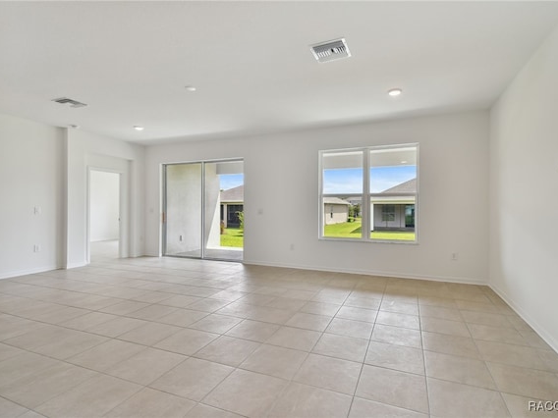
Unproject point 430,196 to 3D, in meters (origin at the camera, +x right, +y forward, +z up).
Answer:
(2.59, 4.96, 0.21)

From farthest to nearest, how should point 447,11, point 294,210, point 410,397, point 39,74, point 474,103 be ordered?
1. point 294,210
2. point 474,103
3. point 39,74
4. point 447,11
5. point 410,397

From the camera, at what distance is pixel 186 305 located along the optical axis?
372cm

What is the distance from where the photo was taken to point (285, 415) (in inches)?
68.1

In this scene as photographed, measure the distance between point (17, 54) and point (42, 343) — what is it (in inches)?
112

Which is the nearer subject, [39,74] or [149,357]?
[149,357]

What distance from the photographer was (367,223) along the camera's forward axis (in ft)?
17.9

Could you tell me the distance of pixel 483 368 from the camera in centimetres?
221

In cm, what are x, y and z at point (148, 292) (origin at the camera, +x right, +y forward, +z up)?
(-188, 431, -121)

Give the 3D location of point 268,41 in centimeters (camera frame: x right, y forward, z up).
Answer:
(-10, 276, 157)

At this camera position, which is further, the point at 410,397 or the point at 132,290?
the point at 132,290

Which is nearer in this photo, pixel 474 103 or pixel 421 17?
pixel 421 17

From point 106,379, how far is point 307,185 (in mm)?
4521

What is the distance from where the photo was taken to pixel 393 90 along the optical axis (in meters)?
3.87

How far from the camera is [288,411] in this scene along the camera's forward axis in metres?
1.77

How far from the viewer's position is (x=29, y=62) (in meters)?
3.22

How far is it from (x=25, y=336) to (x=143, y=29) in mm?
3045

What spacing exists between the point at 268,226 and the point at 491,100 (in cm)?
437

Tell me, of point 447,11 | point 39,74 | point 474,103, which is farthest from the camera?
point 474,103

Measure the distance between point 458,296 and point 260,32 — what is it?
4087mm

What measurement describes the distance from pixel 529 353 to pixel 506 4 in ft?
9.25

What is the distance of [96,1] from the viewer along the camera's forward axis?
7.41 ft

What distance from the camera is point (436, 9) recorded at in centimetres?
227
